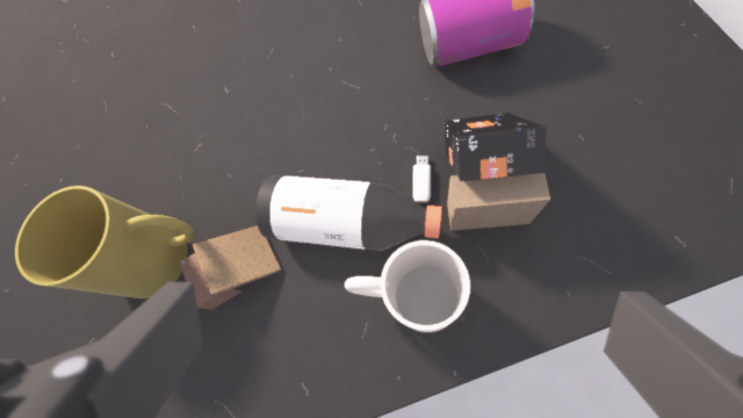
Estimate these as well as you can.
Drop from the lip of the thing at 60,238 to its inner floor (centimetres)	11 centimeters
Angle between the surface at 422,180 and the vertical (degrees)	90°
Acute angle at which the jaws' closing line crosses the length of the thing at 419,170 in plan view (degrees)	88°
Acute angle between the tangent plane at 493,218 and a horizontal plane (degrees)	90°
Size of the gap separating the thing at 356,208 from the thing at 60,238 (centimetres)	7 centimeters
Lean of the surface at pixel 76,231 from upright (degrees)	0°
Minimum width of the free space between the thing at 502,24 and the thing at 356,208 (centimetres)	16 centimeters
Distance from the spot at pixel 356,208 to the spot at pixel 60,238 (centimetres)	30 centimeters
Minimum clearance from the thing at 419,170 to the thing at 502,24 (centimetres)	11 centimeters
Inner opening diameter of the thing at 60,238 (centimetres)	8 centimeters
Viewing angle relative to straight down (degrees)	21°
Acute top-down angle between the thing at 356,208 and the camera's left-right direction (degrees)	8°
